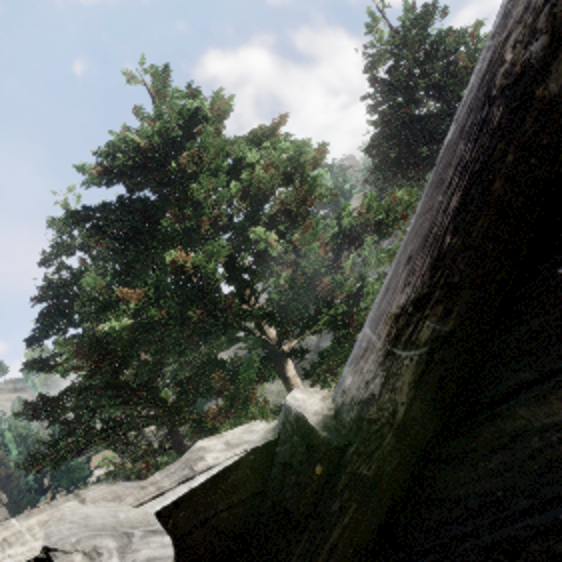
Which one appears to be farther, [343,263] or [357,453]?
[343,263]

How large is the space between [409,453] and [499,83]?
3.89 ft

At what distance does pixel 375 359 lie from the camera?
2.11 metres

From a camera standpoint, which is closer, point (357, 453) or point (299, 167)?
point (357, 453)

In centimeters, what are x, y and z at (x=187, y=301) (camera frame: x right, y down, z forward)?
(-121, 19, 840)

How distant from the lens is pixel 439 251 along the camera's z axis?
76.7 inches

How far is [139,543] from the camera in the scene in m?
1.62

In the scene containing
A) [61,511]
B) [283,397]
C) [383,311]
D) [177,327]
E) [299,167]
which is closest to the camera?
[61,511]

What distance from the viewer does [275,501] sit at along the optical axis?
2300mm

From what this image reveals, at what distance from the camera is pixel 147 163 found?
30.1 feet

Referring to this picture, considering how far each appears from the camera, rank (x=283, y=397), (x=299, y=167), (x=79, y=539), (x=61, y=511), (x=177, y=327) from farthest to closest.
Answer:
(x=283, y=397)
(x=299, y=167)
(x=177, y=327)
(x=61, y=511)
(x=79, y=539)

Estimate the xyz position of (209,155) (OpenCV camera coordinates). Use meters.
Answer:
(-0.99, -1.75, 8.58)

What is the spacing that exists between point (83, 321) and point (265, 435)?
563 inches

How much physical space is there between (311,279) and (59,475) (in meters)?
55.8

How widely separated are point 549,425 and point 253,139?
8457mm

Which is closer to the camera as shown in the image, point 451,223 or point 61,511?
point 61,511

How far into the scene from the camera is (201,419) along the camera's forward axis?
951 centimetres

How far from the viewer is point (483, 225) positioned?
74.0 inches

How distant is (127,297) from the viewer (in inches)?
294

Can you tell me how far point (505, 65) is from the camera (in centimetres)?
179

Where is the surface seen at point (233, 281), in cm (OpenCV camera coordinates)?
(-69, -6, 929)

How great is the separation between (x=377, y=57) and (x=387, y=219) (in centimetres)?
1177

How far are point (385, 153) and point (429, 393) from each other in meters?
23.1
